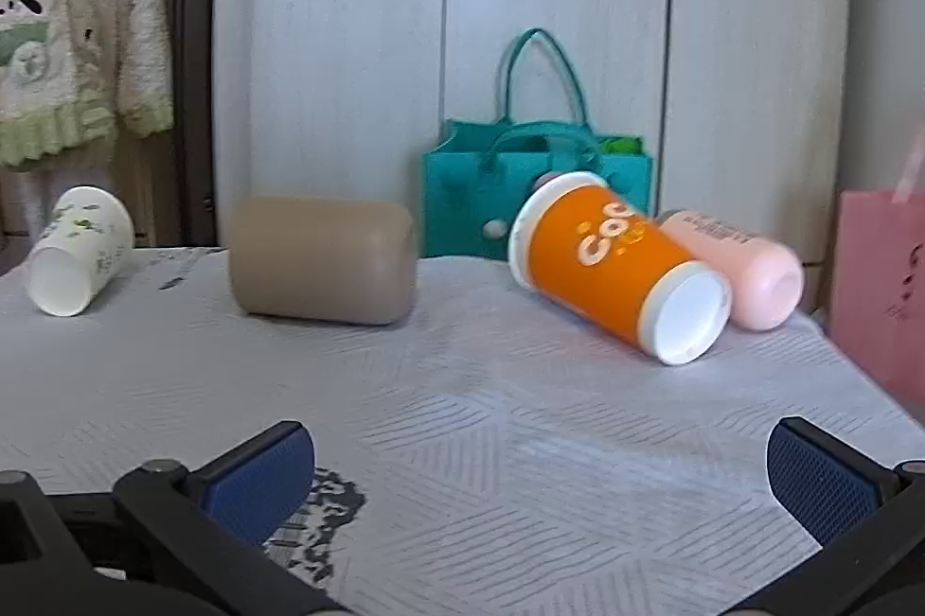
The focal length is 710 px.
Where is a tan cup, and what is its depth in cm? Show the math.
Position in the image: (324, 259)
Edge pixels: (318, 322), (324, 198)
Apparent span = √((324 - 318)² + (322 - 198)²) = 124 px
Physical span ≈ 7.5 cm
Distance from the camera = focal length · physical span / apparent span = 710 · 7.5 / 124 = 42.9 cm
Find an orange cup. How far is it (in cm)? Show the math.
Position in the image: (618, 264)
Edge pixels: (592, 323), (651, 219)
Apparent span = √((651 - 592)² + (323 - 219)²) = 120 px
Physical span ≈ 7.2 cm
Distance from the camera = focal length · physical span / apparent span = 710 · 7.2 / 120 = 42.6 cm
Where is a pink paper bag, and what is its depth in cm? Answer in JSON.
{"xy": [914, 292], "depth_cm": 86.4}
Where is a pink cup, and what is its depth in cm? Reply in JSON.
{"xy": [747, 264], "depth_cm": 43.5}
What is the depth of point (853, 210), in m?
1.00
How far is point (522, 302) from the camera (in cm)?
47.8
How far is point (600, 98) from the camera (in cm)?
108.5
